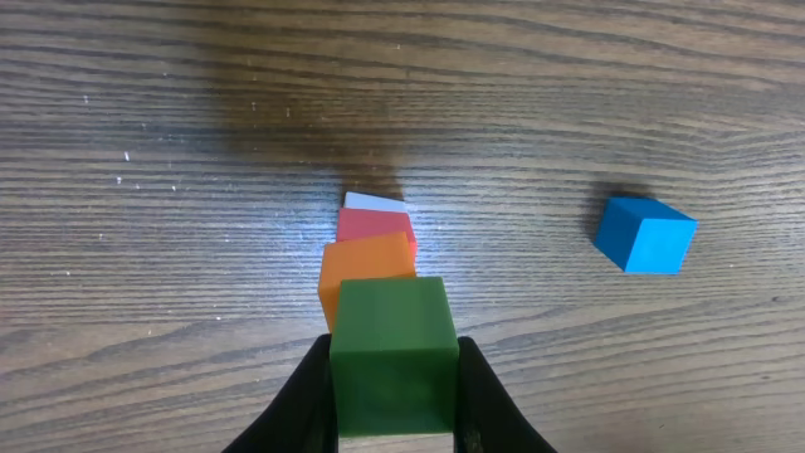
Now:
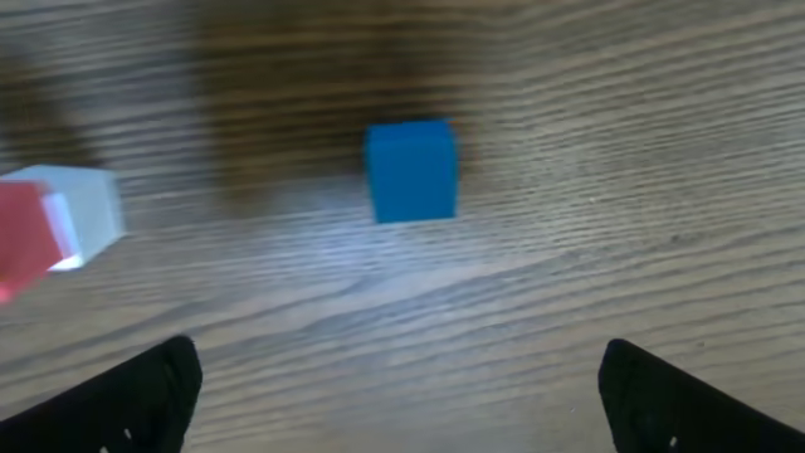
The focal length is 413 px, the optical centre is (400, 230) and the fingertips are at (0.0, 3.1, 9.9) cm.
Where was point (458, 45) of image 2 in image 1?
[686, 151]
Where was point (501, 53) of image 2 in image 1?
[710, 160]
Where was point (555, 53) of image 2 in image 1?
[742, 165]
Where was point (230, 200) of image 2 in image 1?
[503, 237]
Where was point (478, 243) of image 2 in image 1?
[647, 288]
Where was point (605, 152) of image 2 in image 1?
[750, 235]
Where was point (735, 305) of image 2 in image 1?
[796, 350]
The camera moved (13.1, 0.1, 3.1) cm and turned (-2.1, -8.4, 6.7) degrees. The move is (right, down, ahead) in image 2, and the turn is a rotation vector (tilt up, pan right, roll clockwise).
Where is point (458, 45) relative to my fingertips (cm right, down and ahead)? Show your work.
Same point in image 1: (686, 151)
Lens distortion: small
Corrected for the turn = (686, 151) rotated by (2.1, 8.4, -6.7) degrees = (776, 83)
Parallax in x = 776 - 458 = 318 px
Pixels from centre = 776 - 400 = 376 px
Depth = (focal length × move right - pixels from centre × move ahead) / parallax = (413 × 13.1 - 376 × 3.1) / 318 = (5410.3 - 1165.6) / 318 = 4244.7 / 318 = 13.3 cm
Right of the camera = (x - centre x) × depth / focal length = (458 - 400) × 13.3 / 413 = 1.9 cm
Down from the camera = (y - centre y) × depth / focal length = (45 - 230) × 13.3 / 413 = -6.0 cm
Offset = (right, down, depth) - fingertips = (1.9, -6.0, 13.3) - (0.0, 3.1, 9.9) = (1.9, -9.1, 3.4) cm
Between the fingers? no
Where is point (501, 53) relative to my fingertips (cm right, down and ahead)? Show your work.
Same point in image 1: (710, 160)
Lens distortion: small
Corrected for the turn = (710, 160) rotated by (2.1, 8.4, -6.7) degrees = (807, 89)
Parallax in x = 807 - 501 = 306 px
Pixels from centre = 807 - 400 = 407 px
Depth = (focal length × move right - pixels from centre × move ahead) / parallax = (413 × 13.1 - 407 × 3.1) / 306 = (5410.3 - 1261.7) / 306 = 4148.6 / 306 = 13.6 cm
Right of the camera = (x - centre x) × depth / focal length = (501 - 400) × 13.6 / 413 = 3.3 cm
Down from the camera = (y - centre y) × depth / focal length = (53 - 230) × 13.6 / 413 = -5.8 cm
Offset = (right, down, depth) - fingertips = (3.3, -5.8, 13.6) - (0.0, 3.1, 9.9) = (3.3, -8.9, 3.7) cm
Between the fingers? no
